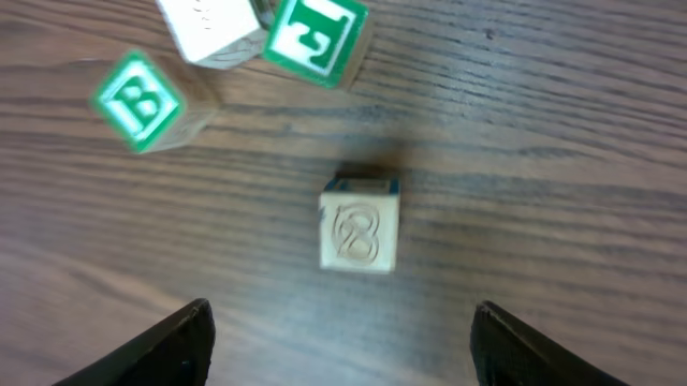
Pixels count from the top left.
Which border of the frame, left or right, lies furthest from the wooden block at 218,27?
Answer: right
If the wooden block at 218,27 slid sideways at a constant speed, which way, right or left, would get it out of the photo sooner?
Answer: left
